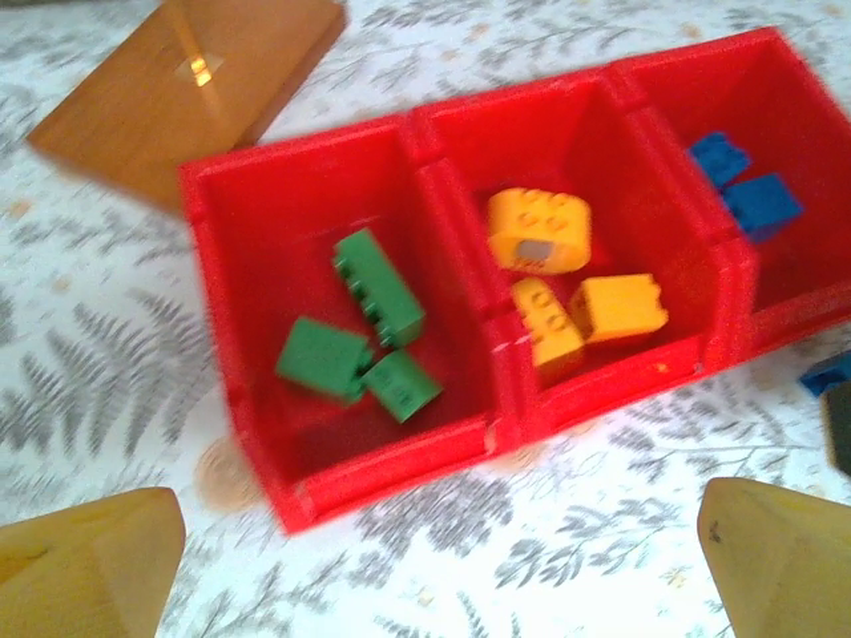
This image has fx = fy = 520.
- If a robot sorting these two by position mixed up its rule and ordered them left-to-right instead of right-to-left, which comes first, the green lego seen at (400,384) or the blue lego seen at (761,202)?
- The green lego
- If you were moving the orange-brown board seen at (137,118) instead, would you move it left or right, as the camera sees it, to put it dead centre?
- Right
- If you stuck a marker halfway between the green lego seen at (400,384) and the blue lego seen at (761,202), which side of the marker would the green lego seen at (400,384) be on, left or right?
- Left
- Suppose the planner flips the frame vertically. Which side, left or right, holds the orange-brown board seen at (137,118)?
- Left
